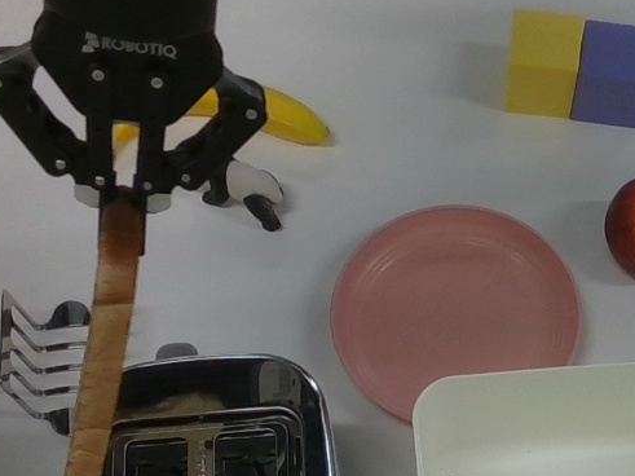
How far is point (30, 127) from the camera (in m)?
0.535
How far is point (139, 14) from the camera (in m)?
0.484
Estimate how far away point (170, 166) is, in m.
0.568
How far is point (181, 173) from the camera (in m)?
0.565
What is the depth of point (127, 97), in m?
0.535
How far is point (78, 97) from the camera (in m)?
0.531
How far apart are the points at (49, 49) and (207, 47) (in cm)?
6.9
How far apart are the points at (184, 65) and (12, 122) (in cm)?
8.4
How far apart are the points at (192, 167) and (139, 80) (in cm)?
5.0
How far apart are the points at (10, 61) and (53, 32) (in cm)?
2.8
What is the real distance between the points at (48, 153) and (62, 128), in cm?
2.1
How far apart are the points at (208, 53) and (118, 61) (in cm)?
4.0
